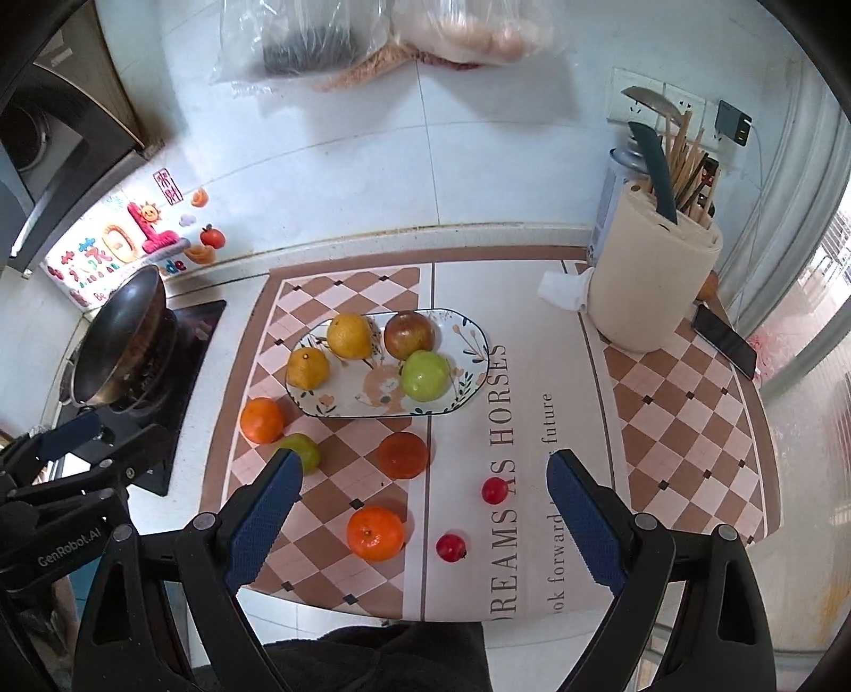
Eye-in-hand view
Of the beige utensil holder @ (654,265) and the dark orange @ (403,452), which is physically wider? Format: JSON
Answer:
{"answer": "beige utensil holder"}
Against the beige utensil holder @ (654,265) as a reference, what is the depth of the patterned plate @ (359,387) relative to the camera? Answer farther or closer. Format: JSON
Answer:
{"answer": "farther"}
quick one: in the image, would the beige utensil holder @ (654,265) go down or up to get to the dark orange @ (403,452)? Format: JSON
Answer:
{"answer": "down"}
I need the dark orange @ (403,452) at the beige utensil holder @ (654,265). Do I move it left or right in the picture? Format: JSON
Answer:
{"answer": "right"}
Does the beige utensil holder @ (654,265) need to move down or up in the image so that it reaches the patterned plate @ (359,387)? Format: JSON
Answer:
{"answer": "down"}
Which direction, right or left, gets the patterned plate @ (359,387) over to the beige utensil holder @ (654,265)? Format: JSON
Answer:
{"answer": "right"}
